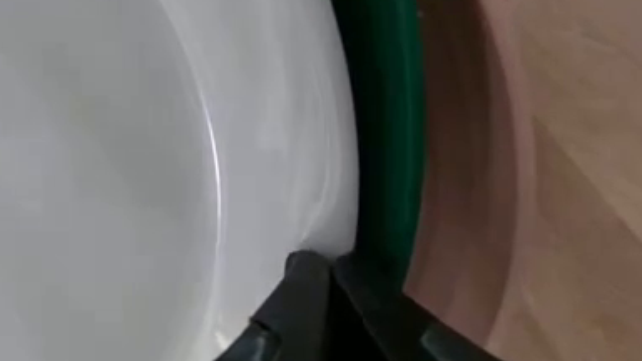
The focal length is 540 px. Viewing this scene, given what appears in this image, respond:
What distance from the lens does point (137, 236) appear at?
0.438 ft

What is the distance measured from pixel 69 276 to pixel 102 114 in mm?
46

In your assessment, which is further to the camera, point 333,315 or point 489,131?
point 489,131

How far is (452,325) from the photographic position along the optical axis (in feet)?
0.46

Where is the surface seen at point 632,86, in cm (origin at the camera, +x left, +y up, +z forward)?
(-6.4, 2.0, 11.7)

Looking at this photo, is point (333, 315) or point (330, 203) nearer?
point (333, 315)

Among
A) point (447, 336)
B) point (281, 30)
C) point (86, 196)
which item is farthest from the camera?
point (86, 196)

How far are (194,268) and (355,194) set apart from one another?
49 mm

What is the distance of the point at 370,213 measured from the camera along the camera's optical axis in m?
0.12

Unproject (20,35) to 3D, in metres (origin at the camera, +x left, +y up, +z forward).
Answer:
(0.068, 0.033, 0.117)

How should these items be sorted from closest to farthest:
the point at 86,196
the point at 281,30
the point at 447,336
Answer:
the point at 447,336
the point at 281,30
the point at 86,196

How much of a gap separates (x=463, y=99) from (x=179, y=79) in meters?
0.06

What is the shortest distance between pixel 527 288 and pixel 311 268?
68mm

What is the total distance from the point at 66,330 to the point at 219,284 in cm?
4.7

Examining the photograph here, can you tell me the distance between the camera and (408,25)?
0.11m

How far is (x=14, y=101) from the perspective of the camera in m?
0.12

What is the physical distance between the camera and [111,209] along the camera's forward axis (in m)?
0.13

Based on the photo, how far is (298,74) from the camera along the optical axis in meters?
0.11

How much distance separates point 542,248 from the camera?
0.13 meters

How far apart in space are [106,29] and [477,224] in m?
0.10

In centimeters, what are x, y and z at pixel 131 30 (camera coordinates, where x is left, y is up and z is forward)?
(4.2, 3.3, 11.7)

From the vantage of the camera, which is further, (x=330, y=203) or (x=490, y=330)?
(x=490, y=330)

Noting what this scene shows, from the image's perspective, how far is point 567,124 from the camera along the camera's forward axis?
12.0 centimetres
